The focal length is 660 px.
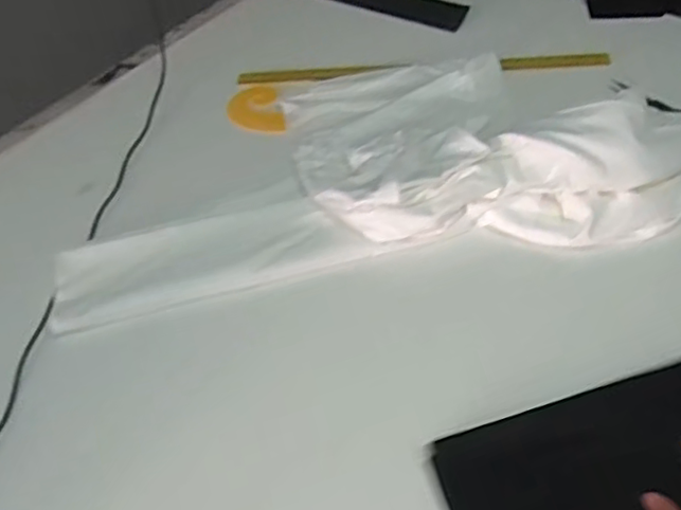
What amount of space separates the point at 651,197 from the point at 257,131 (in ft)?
1.893

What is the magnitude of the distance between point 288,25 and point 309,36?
0.159 feet

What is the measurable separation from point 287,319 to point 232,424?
13.4 cm

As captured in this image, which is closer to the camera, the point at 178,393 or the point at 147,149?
the point at 178,393

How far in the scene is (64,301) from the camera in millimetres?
820

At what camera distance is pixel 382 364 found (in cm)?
72.0

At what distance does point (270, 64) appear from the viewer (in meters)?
1.112

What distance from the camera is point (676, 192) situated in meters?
0.780

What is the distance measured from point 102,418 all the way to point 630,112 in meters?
0.702

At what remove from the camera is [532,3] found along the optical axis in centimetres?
114.4

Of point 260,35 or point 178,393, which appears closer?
point 178,393

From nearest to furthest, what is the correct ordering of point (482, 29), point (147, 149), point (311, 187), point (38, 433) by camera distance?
point (38, 433)
point (311, 187)
point (147, 149)
point (482, 29)

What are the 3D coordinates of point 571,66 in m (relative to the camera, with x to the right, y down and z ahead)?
(0.359, -0.294, 1.009)

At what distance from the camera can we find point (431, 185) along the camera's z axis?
0.801 meters

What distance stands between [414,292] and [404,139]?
23.0 cm

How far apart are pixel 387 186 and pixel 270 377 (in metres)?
0.259

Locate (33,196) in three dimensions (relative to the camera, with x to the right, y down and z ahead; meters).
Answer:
(-0.413, -0.079, 0.923)

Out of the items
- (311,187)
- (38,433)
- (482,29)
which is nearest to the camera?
(38,433)

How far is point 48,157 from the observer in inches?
37.49

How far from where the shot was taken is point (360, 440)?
0.672 m

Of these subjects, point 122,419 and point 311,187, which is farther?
point 311,187

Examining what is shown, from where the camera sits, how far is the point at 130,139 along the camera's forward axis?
99.5 centimetres

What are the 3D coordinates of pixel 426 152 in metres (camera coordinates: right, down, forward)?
(0.107, -0.128, 0.821)
